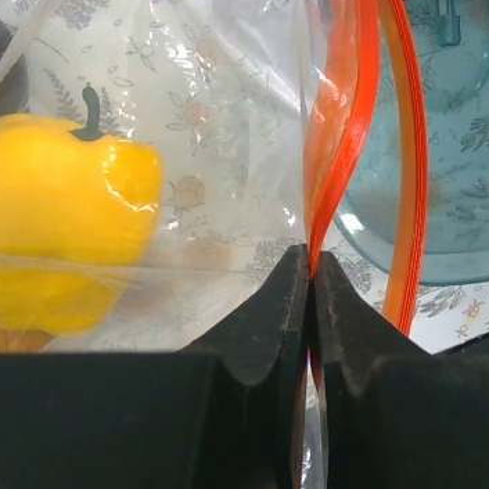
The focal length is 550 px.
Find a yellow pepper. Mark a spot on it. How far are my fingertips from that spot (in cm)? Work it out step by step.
Where the fingertips would meet: pixel (311, 260), depth ≈ 14.9 cm
Yellow pepper: pixel (60, 197), depth ≈ 20.3 cm
Forward = object depth - fingertip depth = 20.3 - 14.9 = 5.4 cm
Right of the fingertips ≈ -9.5 cm
Down from the fingertips ≈ -1.7 cm
Straight-line distance = sqrt(forward^2 + right^2 + down^2) = sqrt(5.4^2 + (-9.5)^2 + (-1.7)^2) = 11.1 cm
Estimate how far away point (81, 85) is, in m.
0.28
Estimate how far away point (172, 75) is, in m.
0.29
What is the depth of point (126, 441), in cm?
2.9
